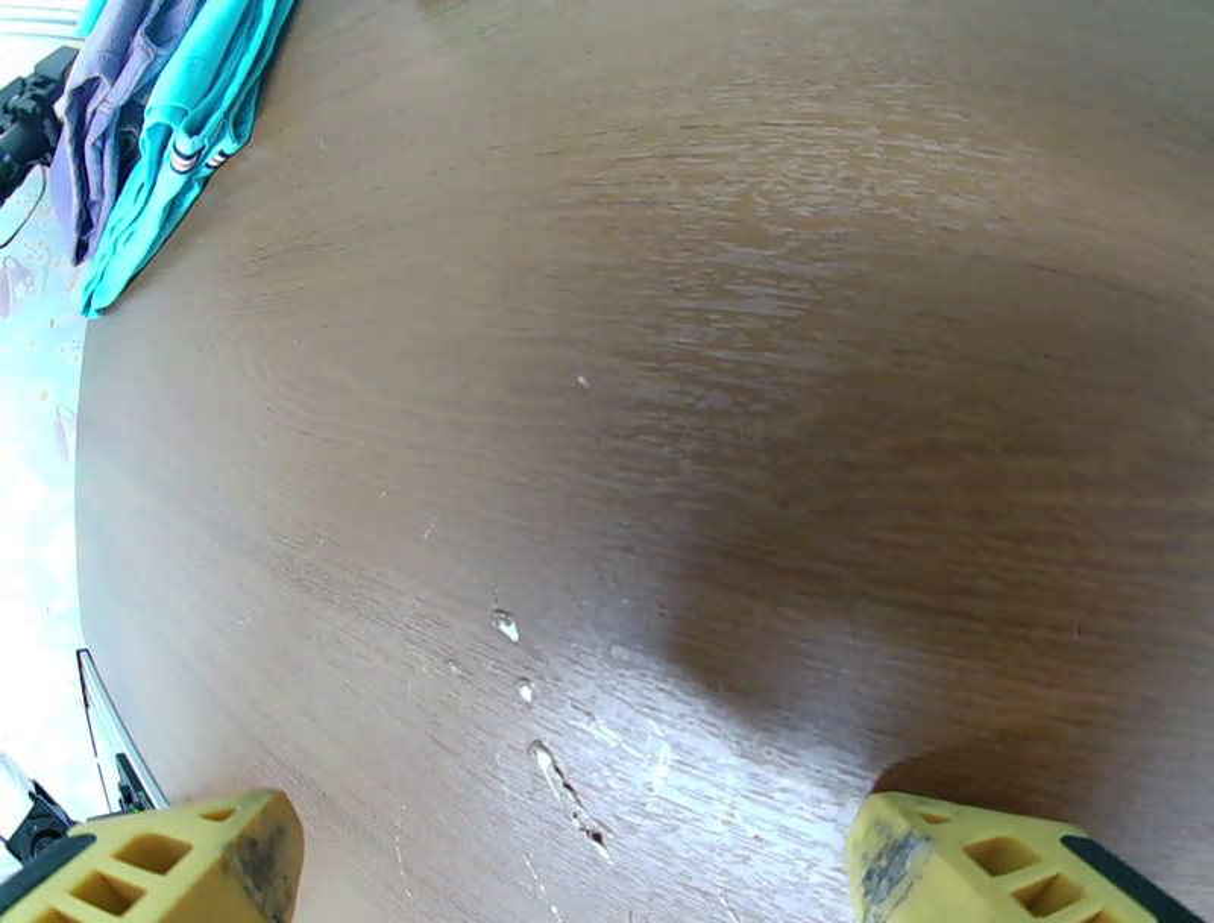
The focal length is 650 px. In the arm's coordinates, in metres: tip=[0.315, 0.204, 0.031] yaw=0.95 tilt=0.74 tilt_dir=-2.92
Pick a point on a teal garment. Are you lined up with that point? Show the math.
Teal garment: at (199, 110)
Where the gripper would land, going straight down: (677, 775)
Offset right in the image ≈ -0.194 m
Offset up in the image ≈ 0.215 m
Image right, in the arm's axes = (cos(yaw), sin(yaw)) = (cos(0.95), sin(0.95)) = (0.582, 0.813)
Image up, in the arm's axes = (-sin(yaw), cos(yaw)) = (-0.813, 0.582)
Move = offset right × image right + offset up × image up = -0.194 × (0.582, 0.813) + 0.215 × (-0.813, 0.582) = (-0.288, -0.033) m
New position = tip + move = (0.315, 0.204) + (-0.288, -0.033) = (0.027, 0.171) m
Distance to move = √((-0.288)² + (-0.033)²) = 0.290 m
Lined up (within 0.02 m)? 0.290 ≥ 0.02, so no
